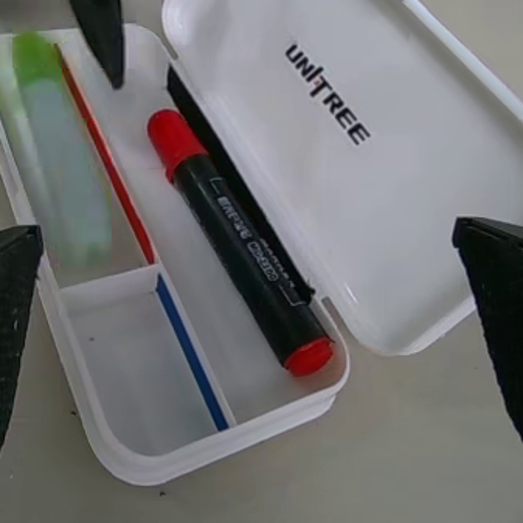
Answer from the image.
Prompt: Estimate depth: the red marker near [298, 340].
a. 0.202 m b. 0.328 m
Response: a. 0.202 m

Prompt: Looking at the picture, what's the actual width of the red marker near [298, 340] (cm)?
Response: 1.7 cm.

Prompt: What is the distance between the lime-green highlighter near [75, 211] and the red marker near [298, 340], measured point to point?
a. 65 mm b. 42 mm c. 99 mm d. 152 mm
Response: c. 99 mm

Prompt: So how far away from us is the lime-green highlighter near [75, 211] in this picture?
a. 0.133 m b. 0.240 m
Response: b. 0.240 m

